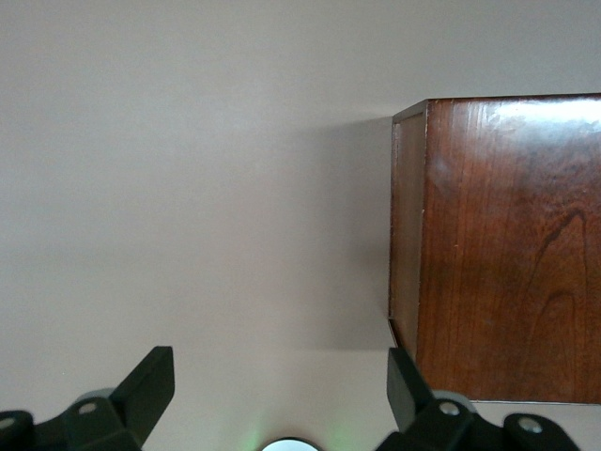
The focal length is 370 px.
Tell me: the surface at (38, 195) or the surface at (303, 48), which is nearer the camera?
surface at (303, 48)

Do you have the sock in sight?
no

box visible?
yes

